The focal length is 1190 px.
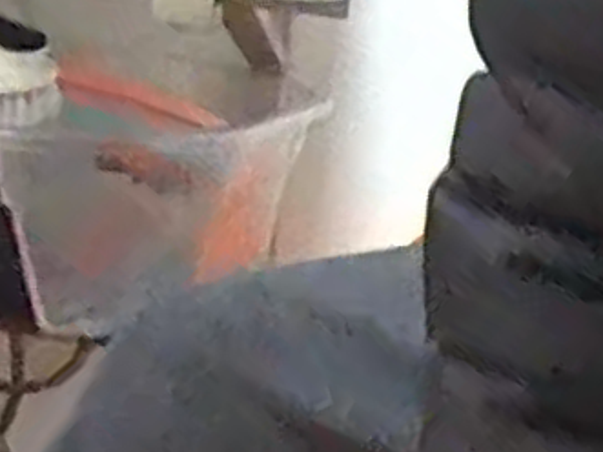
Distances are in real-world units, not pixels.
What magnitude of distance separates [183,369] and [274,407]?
0.129ft

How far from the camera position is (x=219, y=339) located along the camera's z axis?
1.414ft

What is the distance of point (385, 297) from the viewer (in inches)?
16.65

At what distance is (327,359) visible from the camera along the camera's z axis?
42.0 centimetres

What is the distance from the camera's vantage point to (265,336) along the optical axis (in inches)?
16.80

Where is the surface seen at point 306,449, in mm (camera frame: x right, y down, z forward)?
(2, 79, 419)

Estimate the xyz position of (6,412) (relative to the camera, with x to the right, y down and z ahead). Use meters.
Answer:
(-0.268, 0.169, 1.062)

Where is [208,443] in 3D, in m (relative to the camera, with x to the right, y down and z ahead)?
(-0.034, 0.080, 0.431)

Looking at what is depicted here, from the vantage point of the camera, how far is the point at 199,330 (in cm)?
43.4

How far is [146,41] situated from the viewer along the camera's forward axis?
93.2 cm

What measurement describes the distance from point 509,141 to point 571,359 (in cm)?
5.4

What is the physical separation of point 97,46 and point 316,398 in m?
0.543

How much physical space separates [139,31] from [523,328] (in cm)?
69.0

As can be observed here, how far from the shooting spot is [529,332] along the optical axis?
281mm

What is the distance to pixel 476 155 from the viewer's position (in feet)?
0.986

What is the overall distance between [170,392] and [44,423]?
0.692m

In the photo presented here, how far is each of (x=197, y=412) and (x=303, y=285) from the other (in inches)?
2.40

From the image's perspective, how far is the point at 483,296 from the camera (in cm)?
28.6
